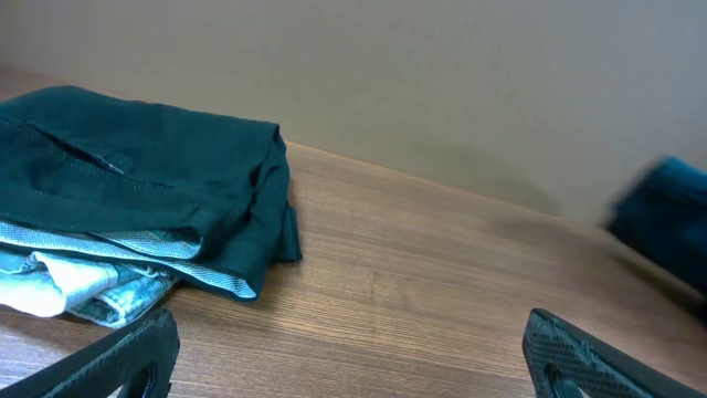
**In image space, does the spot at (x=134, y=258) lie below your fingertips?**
no

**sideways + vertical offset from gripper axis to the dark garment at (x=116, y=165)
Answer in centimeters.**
left: 20 centimeters and down: 4 centimeters

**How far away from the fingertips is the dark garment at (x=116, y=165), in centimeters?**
30 centimeters

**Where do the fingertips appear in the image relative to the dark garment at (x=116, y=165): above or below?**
below

